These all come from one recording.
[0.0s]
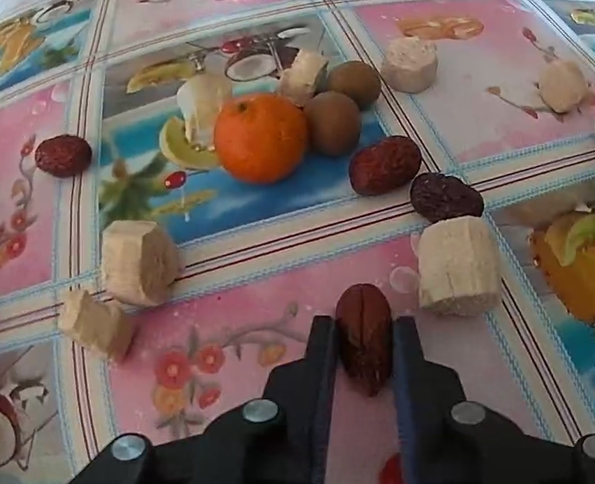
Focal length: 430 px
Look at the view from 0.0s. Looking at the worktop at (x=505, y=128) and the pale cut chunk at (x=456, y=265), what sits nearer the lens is the pale cut chunk.
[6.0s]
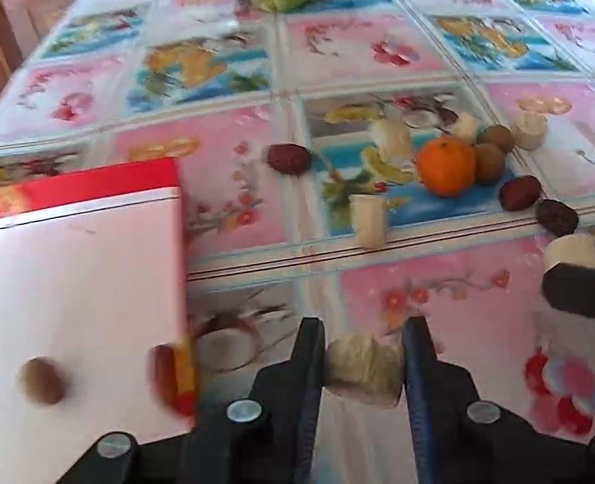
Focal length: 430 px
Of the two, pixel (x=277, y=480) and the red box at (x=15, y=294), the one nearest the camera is pixel (x=277, y=480).
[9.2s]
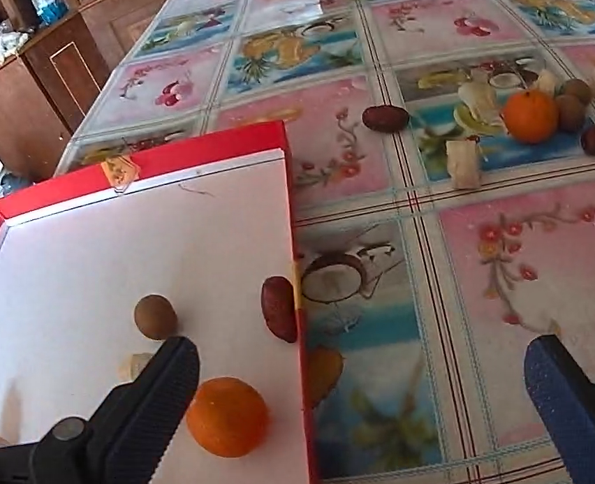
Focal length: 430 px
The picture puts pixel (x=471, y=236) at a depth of 7.9 inches.
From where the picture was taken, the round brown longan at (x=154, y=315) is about 7.6 inches away.
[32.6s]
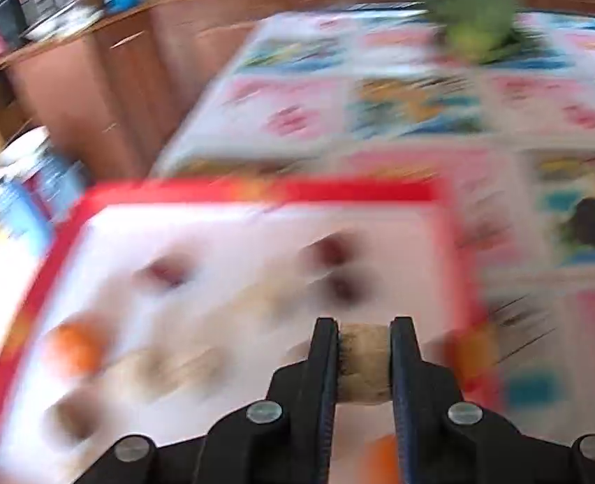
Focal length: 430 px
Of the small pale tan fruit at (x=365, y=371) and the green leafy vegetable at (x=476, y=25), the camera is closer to the small pale tan fruit.
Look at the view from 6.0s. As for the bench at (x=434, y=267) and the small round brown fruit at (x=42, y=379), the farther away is the bench.
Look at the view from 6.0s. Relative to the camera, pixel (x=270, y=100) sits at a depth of 11.9 inches.
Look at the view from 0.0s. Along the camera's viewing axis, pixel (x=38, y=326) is 5.3 inches out.
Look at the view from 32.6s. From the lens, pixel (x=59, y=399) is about 7.5 inches away.
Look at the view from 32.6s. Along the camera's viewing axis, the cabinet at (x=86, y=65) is 48.2 inches out.
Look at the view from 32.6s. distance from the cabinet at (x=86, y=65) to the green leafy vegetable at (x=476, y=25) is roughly 50.1 inches
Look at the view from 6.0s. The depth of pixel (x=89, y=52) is 15.6 inches.
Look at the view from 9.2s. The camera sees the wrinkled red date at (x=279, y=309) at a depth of 7.4 inches.
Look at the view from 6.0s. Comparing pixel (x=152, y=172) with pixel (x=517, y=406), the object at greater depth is pixel (x=152, y=172).
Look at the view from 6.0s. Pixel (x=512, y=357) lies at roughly 6.7 inches from the camera.
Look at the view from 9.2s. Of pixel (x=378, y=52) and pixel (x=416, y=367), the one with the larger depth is pixel (x=378, y=52).
